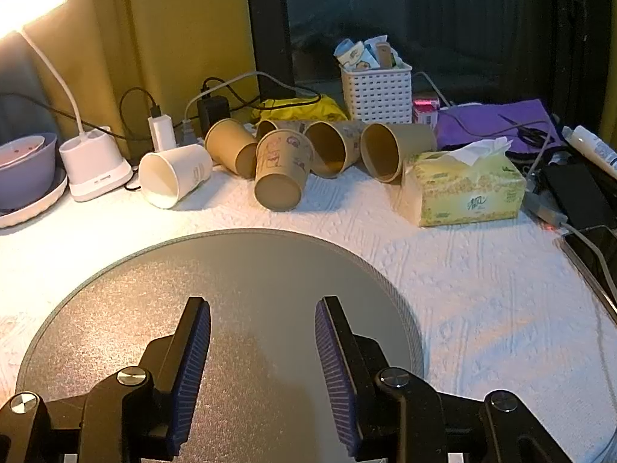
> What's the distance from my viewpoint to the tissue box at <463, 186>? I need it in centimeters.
It's 32.4 cm away.
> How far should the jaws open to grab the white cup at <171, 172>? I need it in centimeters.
About 6.2 cm.
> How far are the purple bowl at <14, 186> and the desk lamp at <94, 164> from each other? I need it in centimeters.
Straight line: 13.4 cm.
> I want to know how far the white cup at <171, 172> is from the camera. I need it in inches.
17.0 in, roughly.
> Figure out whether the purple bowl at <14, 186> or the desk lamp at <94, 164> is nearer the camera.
It looks like the purple bowl is nearer.
